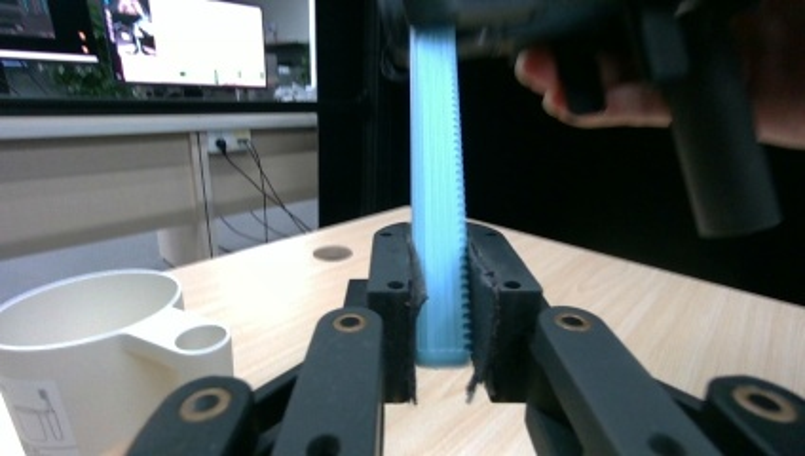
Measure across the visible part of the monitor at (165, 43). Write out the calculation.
True size ≈ 57.5 cm
Edges: (111, 43), (262, 43)
Size in pixels = 262 - 111 = 151 px
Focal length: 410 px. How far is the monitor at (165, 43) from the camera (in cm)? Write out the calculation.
Distance from the camera = focal length · true size / size in pixels = 410 · 57.5 / 151 = 156.1 cm
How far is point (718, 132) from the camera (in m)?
0.166
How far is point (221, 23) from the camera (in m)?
1.709
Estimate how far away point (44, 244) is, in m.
1.308
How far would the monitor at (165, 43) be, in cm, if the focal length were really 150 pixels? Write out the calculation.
Distance from the camera = focal length · true size / size in pixels = 150 · 57.5 / 151 = 57.1 cm
